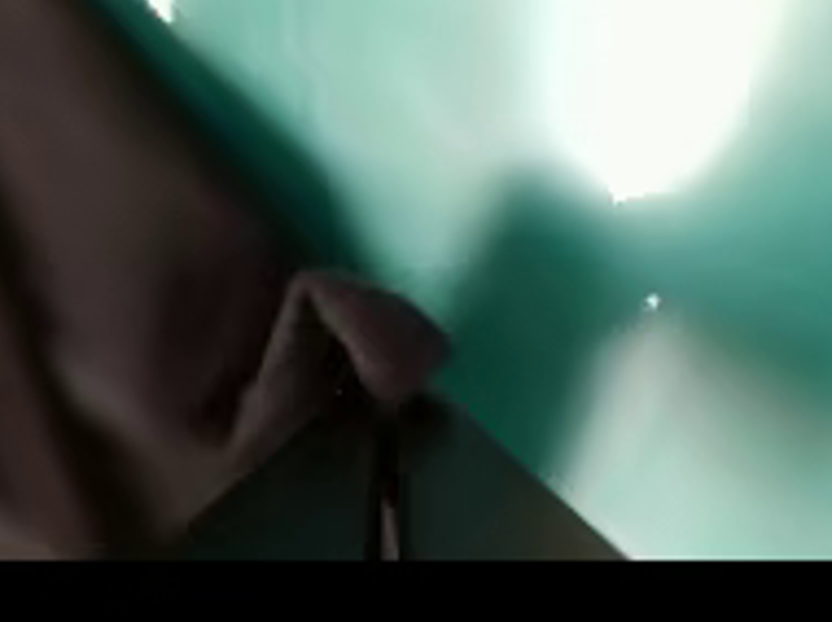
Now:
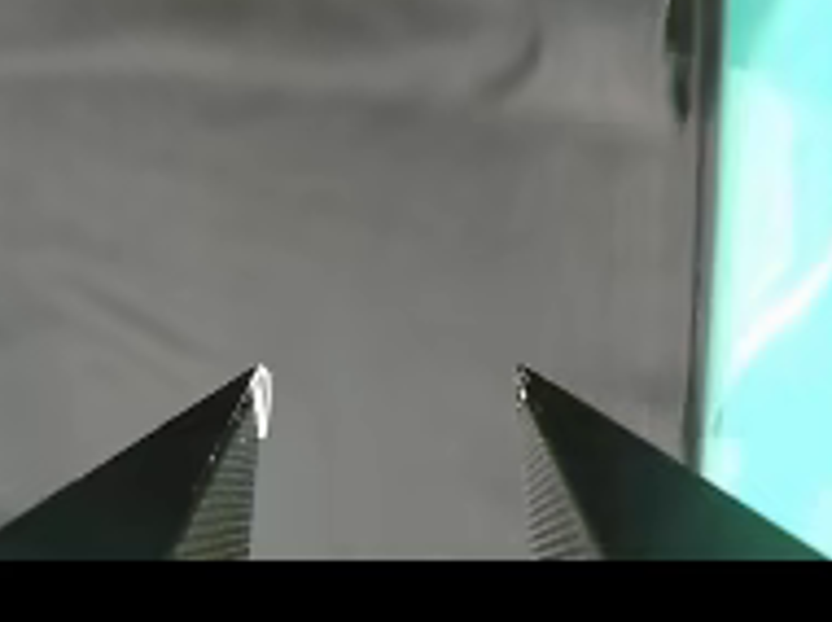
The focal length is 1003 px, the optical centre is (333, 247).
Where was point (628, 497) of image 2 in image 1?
on the gripper
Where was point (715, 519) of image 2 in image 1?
on the gripper
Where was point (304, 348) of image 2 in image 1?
out of view
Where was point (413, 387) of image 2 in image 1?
out of view
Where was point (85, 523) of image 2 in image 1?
on the gripper
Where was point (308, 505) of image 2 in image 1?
out of view
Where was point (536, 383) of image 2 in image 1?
on the gripper
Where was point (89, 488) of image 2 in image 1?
on the gripper
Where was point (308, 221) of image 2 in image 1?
out of view
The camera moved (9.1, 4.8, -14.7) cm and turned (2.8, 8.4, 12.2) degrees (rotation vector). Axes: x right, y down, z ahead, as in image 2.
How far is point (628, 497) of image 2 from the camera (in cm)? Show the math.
In image 1: it moves with the camera, so can't triangulate
Estimated depth ≈ 11.5 cm
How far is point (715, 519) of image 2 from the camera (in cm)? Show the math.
In image 1: it moves with the camera, so can't triangulate
Estimated depth ≈ 10.9 cm
